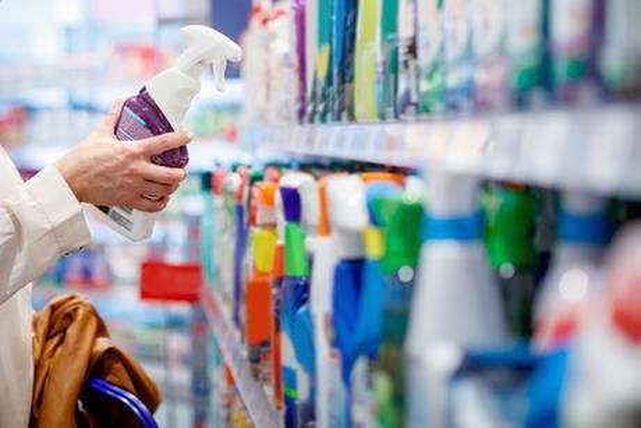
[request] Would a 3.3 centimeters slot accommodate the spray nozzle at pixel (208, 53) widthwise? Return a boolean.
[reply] false
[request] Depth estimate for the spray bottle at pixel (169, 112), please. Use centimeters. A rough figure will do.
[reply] approximately 188 centimeters
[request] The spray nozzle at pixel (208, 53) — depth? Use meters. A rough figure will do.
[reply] approximately 1.90 meters
